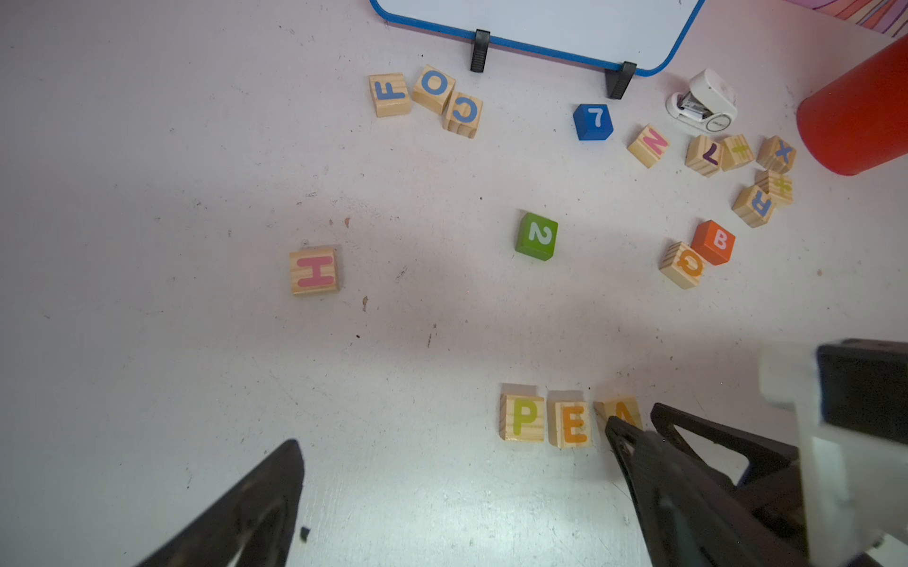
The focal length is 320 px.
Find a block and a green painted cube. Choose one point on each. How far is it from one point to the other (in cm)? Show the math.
Block: pixel (389, 85), depth ≈ 27.4 cm
Green painted cube: pixel (537, 235), depth ≈ 26.8 cm
Gap across the image ≈ 17.5 cm
Depth gap = 27.4 - 26.8 = 0.6 cm
Straight-line distance = sqrt(gap across the image^2 + depth gap^2) = sqrt(17.5^2 + 0.6^2) = 17.5 cm
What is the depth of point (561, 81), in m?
0.33
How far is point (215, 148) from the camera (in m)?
0.25
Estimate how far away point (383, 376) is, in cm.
23.4
